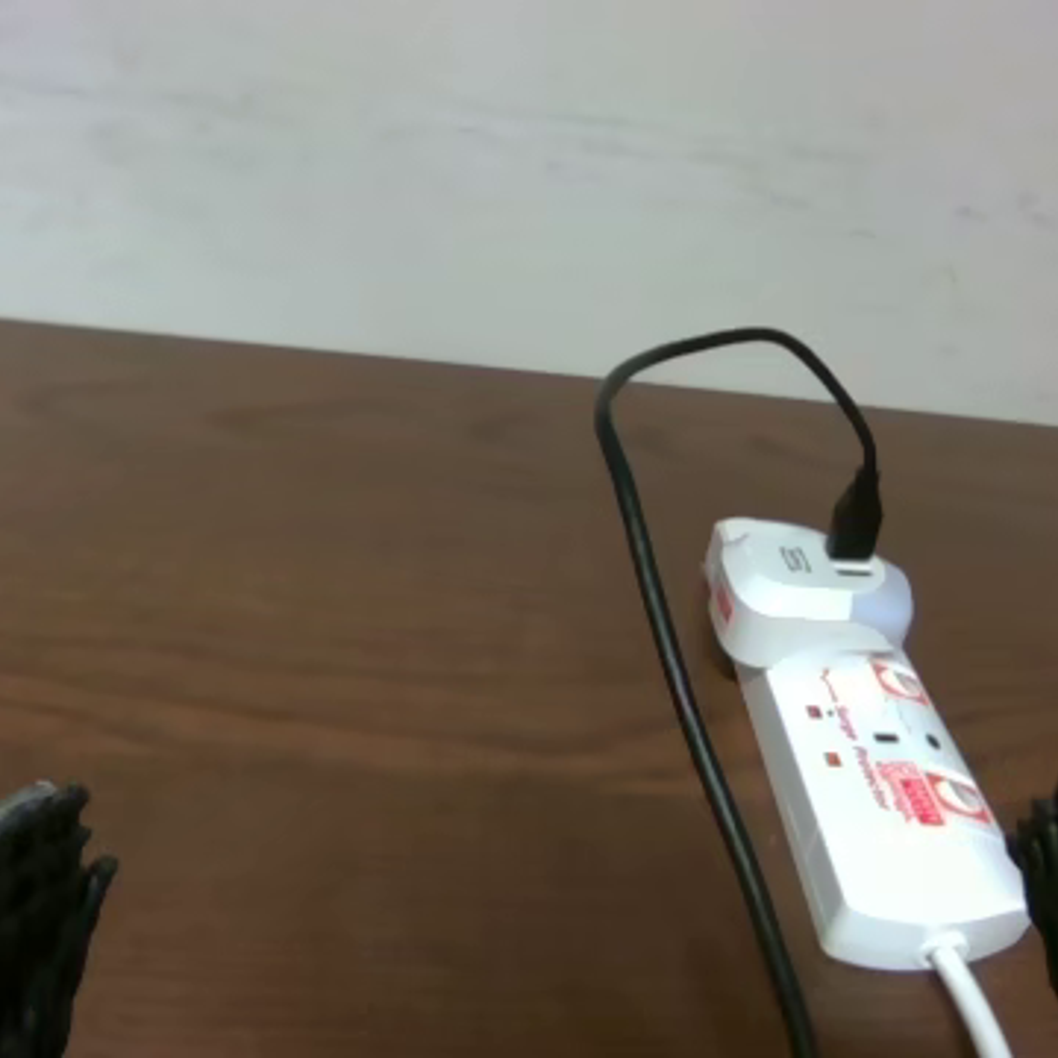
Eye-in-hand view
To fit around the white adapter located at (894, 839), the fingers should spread 59 mm.
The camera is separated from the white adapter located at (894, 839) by 275 mm.
